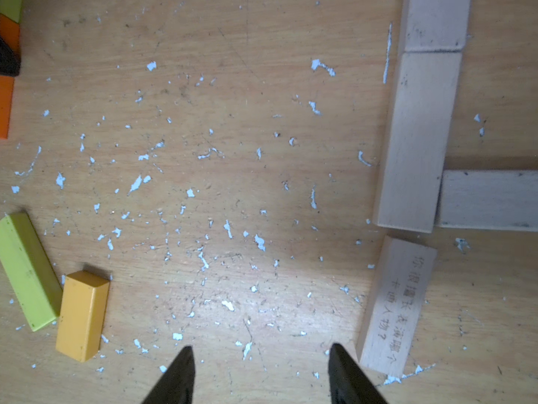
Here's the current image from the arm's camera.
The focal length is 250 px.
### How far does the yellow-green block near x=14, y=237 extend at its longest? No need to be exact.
Roughly 9 centimeters.

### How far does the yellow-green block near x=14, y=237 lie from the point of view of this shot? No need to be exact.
Roughly 20 centimeters.

